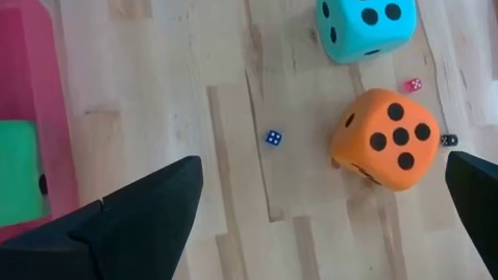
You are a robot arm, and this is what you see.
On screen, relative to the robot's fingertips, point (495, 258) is lower.
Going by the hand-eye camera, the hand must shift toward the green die down.
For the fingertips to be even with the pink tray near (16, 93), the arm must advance 21 cm.
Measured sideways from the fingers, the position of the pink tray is 28 cm left.
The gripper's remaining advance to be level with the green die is 11 cm.
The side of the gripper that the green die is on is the left.
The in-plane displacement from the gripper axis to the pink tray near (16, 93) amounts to 28 cm left and 4 cm down.
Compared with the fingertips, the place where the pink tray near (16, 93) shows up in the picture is higher.
